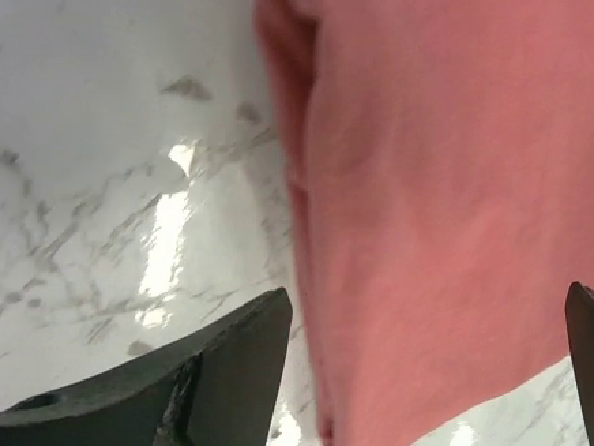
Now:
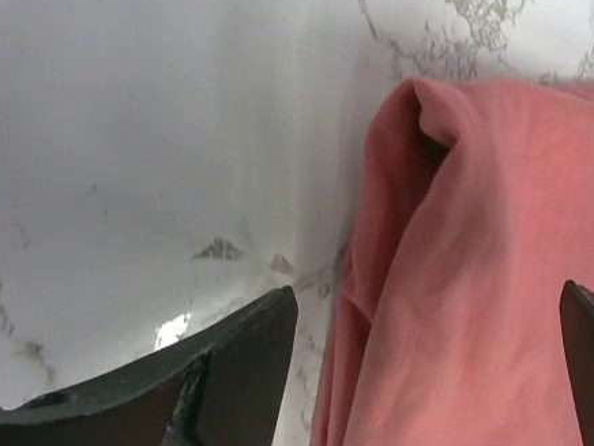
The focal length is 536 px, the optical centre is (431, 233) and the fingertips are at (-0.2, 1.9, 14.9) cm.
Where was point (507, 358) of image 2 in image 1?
[464, 210]
